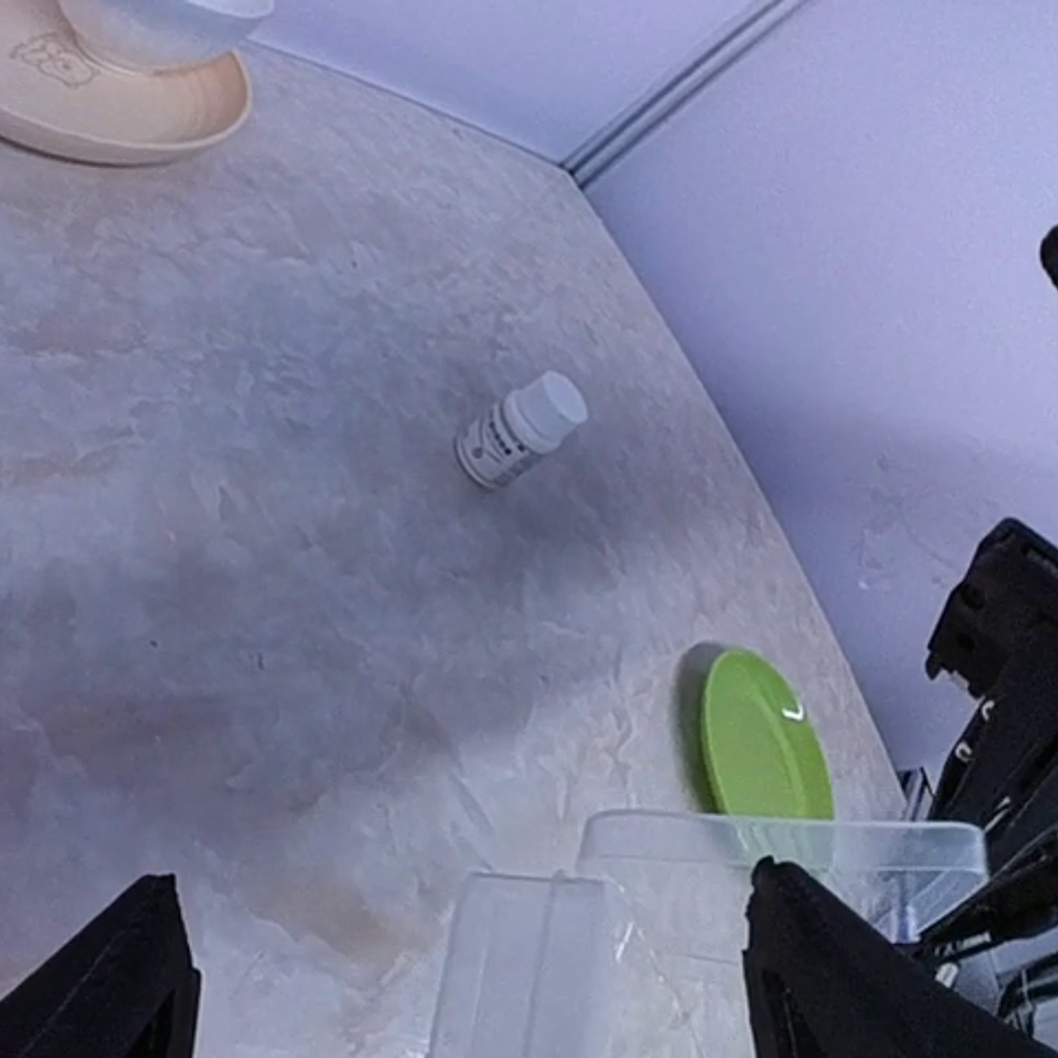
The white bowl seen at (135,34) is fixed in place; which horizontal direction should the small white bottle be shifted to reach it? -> left
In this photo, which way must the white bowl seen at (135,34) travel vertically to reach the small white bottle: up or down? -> down
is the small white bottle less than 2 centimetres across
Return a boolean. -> false
